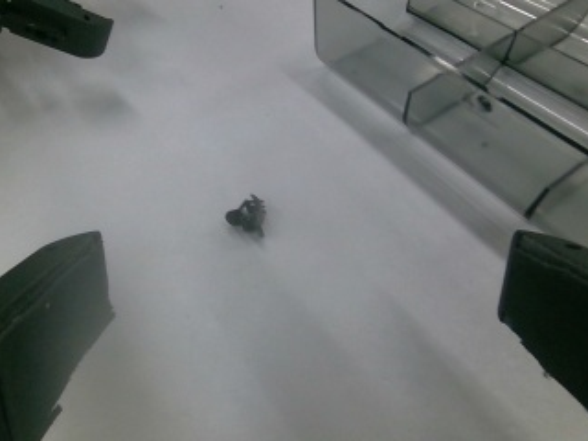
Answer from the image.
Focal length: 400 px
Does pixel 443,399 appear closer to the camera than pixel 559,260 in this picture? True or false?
False.
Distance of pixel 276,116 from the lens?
Estimated at 190 mm.
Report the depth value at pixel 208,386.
It's about 125 mm away.
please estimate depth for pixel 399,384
Its depth is about 123 mm.
